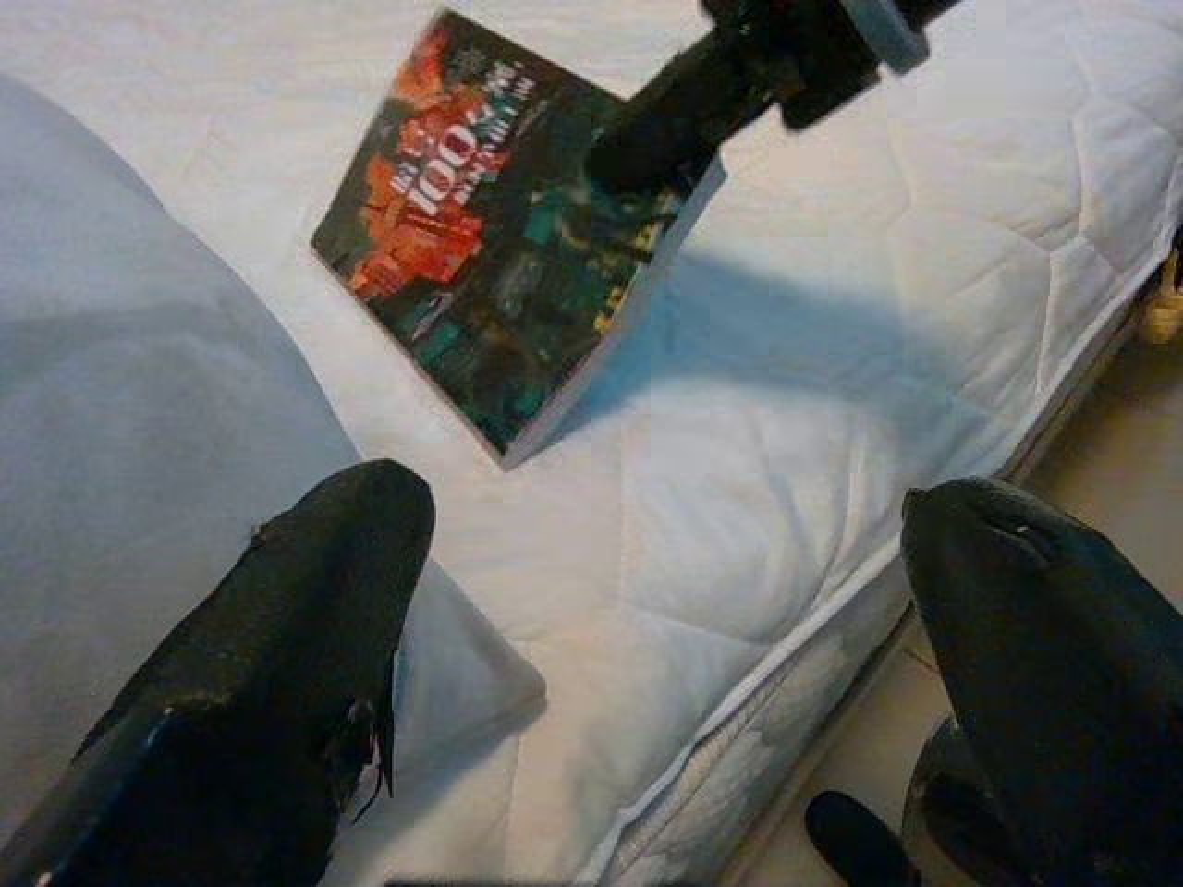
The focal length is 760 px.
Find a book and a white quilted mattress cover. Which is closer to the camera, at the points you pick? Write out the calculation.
Book: pixel (503, 268), depth ≈ 33.5 cm
White quilted mattress cover: pixel (877, 309), depth ≈ 40.4 cm
Depths: 33.5 < 40.4
Closer to the camera: book
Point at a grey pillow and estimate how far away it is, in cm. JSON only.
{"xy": [167, 416], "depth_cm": 15.7}
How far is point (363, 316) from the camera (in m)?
0.387
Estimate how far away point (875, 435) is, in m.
0.377
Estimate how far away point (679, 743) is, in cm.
31.0
